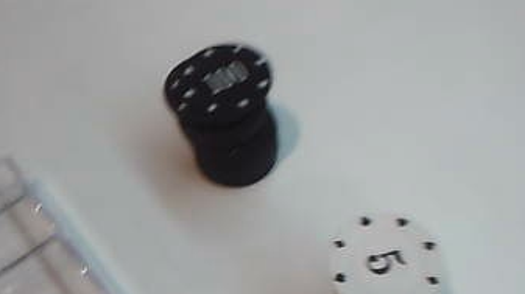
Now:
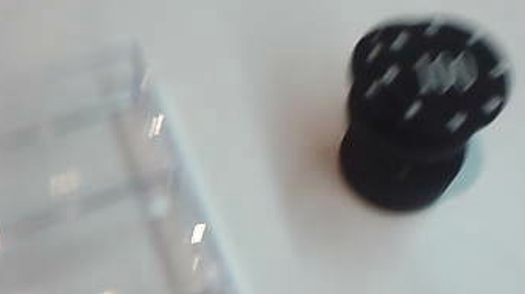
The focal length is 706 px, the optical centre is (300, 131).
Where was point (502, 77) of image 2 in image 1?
[264, 63]
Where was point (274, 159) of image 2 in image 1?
[151, 185]
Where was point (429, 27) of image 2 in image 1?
[205, 52]
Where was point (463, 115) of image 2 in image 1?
[248, 96]
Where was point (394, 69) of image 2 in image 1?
[192, 87]
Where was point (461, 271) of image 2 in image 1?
[306, 205]
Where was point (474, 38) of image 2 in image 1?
[238, 47]
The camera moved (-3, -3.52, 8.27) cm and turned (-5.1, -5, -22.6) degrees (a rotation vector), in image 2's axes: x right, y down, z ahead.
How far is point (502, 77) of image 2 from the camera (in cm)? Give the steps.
Same point in image 1: (264, 63)
Lens distortion: small
Corrected for the turn = (264, 63) rotated by (5.1, 5, 22.6) degrees = (366, 4)
Parallax in x = 366 - 502 = -136 px
Pixels from centre = 366 - 300 = 66 px
Depth = (focal length × move right - pixels from centre × move ahead) / parallax = (706 × (-3) - 66 × 8.27) / (-136) = (-2118 - 545.82) / (-136) = -2663.82 / (-136) = 19.6 cm
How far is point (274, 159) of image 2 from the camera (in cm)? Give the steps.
Same point in image 1: (151, 185)
Lens distortion: small
Corrected for the turn = (151, 185) rotated by (5.1, 5, 22.6) degrees = (216, 75)
Parallax in y = 75 - 159 = -84 px
Pixels from centre = 75 - 131 = -56 px
Depth = (focal length × move down - pixels from centre × move ahead) / parallax = (706 × (-3.52) - (-56) × 8.27) / (-84) = (-2485.12 - (-463.12)) / (-84) = -2022 / (-84) = 24.1 cm
